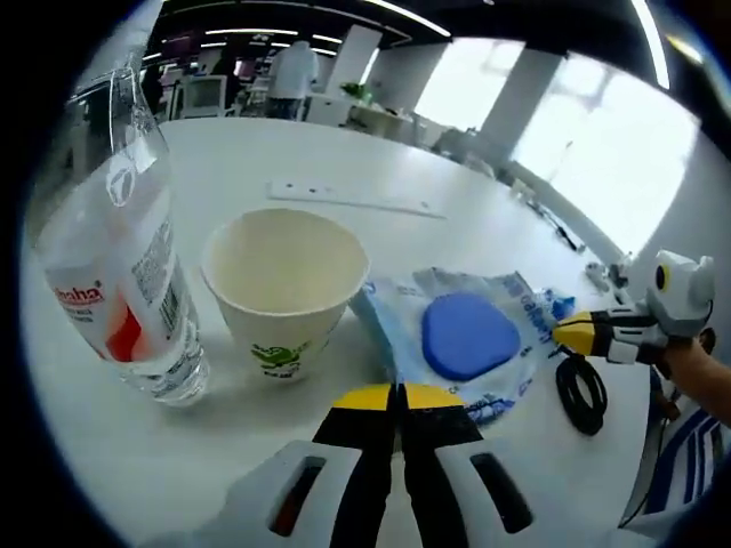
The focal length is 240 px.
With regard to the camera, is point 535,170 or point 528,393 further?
point 535,170

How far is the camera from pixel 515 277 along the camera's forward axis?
24.6cm

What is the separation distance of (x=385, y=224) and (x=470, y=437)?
279 millimetres

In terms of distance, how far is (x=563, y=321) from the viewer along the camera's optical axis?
0.660 ft

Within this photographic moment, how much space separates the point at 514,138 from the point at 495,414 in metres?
2.937

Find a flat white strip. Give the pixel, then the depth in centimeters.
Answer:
(353, 200), 32.9 centimeters

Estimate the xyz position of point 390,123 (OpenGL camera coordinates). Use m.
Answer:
(0.013, 2.124, -2.769)

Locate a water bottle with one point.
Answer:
(109, 263)

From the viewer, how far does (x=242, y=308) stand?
0.221 ft

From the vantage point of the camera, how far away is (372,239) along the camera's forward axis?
0.901 ft

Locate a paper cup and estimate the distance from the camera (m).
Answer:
(286, 285), 0.127 m

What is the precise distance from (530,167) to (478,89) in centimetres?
151.8

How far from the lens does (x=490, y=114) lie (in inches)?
90.68

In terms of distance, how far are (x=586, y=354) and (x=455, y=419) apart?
0.618ft

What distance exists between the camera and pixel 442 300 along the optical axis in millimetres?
186

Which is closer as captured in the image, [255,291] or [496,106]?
[255,291]

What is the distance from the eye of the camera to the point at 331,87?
3.752m

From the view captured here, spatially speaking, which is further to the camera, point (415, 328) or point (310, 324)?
point (415, 328)

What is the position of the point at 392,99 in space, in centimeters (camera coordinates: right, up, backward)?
(6.8, 381.5, -404.6)

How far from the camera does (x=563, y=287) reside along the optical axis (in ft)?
1.410
